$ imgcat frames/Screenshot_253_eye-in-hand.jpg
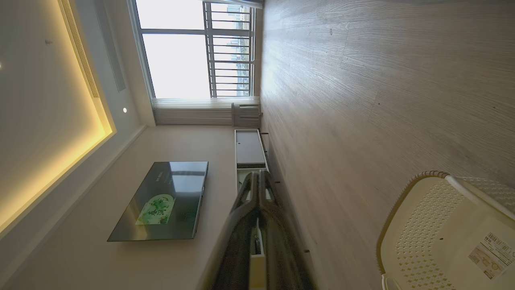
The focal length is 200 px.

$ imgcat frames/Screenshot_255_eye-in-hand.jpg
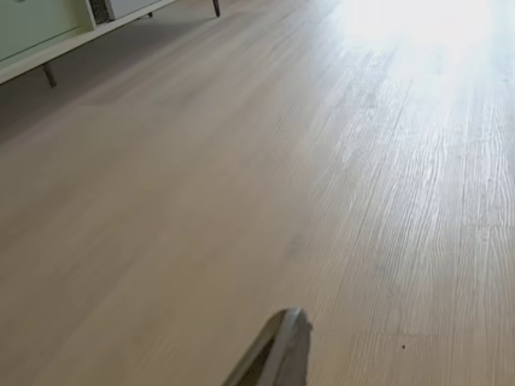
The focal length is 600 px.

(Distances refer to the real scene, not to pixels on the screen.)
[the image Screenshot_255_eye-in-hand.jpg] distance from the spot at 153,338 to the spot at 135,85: 4.2 ft
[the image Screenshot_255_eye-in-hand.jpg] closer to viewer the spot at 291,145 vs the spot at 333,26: the spot at 291,145
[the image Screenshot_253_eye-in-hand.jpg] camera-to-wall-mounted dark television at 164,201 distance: 6.9 ft
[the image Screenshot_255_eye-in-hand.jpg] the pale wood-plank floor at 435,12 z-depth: 8.1 ft
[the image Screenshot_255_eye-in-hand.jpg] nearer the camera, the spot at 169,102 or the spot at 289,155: the spot at 289,155
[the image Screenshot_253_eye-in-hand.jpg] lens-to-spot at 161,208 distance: 6.6 ft
